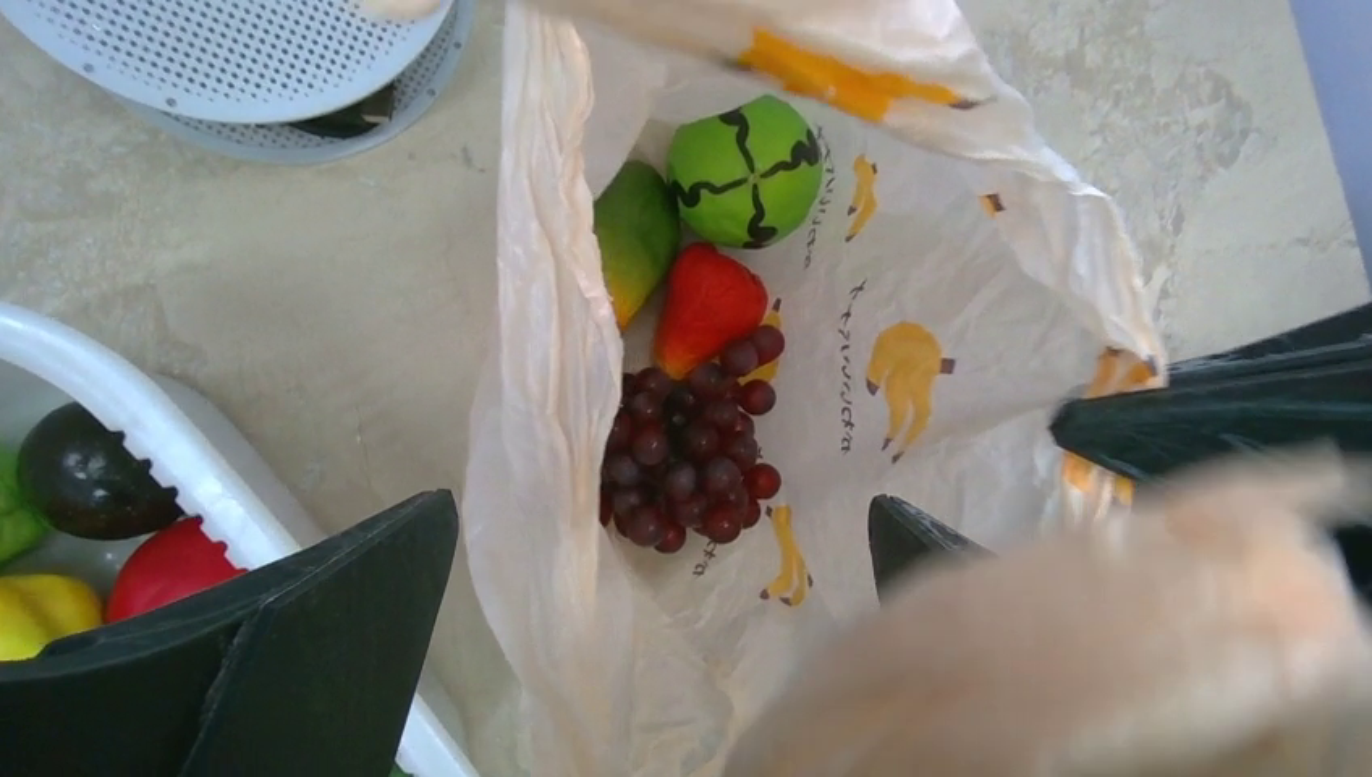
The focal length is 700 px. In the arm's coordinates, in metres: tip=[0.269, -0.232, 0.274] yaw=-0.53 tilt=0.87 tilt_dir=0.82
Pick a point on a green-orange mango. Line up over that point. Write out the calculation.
Green-orange mango: pixel (635, 238)
Spot straight below the gripper: (562, 436)
Offset right in the picture ≈ 0.029 m
Offset up in the picture ≈ 0.103 m
Picture right, in the arm's axes = (cos(yaw), sin(yaw)) = (cos(-0.53), sin(-0.53)) = (0.863, -0.506)
Picture up, in the arm's axes = (-sin(yaw), cos(yaw)) = (0.506, 0.863)
Move = offset right × picture right + offset up × picture up = 0.029 × (0.863, -0.506) + 0.103 × (0.506, 0.863) = (0.077, 0.074) m
Target = tip + move = (0.269, -0.232) + (0.077, 0.074) = (0.346, -0.158) m
Length of the move = √(0.077² + 0.074²) = 0.107 m
Lined up already (within 0.02 m)? 0.107 ≥ 0.02, so no
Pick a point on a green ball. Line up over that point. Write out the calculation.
Green ball: pixel (745, 169)
Spot straight below the gripper: (562, 436)
Offset right in the picture ≈ 0.077 m
Offset up in the picture ≈ 0.133 m
Picture right, in the arm's axes = (cos(yaw), sin(yaw)) = (cos(-0.53), sin(-0.53)) = (0.863, -0.506)
Picture up, in the arm's axes = (-sin(yaw), cos(yaw)) = (0.506, 0.863)
Move = offset right × picture right + offset up × picture up = 0.077 × (0.863, -0.506) + 0.133 × (0.506, 0.863) = (0.134, 0.076) m
Target = tip + move = (0.269, -0.232) + (0.134, 0.076) = (0.403, -0.156) m
Length of the move = √(0.134² + 0.076²) = 0.154 m
Lined up already (within 0.02 m)? 0.154 ≥ 0.02, so no
